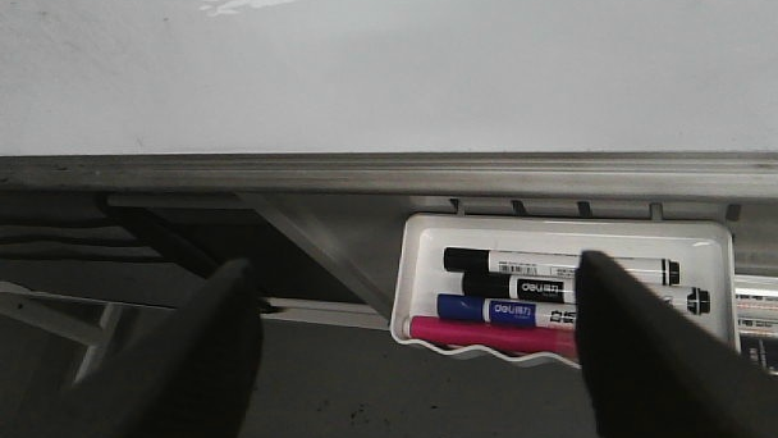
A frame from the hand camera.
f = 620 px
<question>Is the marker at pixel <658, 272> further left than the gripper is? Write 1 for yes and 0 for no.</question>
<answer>0</answer>
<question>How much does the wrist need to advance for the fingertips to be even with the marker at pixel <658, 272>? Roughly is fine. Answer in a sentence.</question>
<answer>Moving straight along its axis, the tool tip reaches the level of the marker at pixel <658, 272> after 22 centimeters.</answer>
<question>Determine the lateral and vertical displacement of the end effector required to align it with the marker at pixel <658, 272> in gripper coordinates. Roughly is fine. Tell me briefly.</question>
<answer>You'd move 15 centimeters right and 14 centimeters down.</answer>
